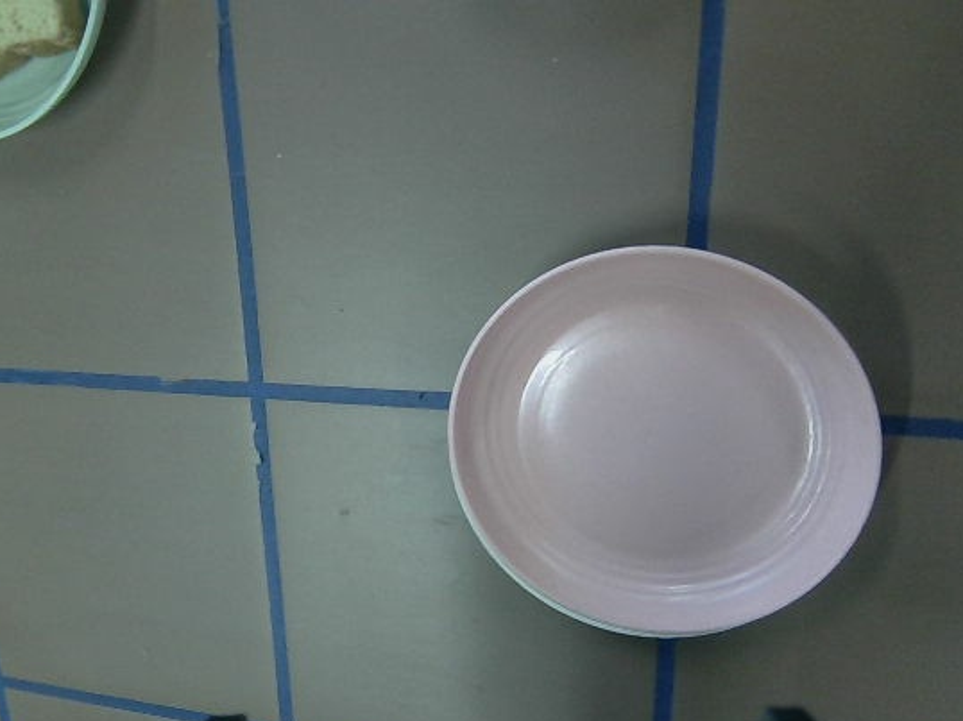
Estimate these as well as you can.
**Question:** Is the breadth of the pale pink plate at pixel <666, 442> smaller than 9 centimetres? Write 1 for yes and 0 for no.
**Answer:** 0

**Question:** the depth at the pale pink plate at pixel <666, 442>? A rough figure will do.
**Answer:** Its depth is about 42 centimetres.

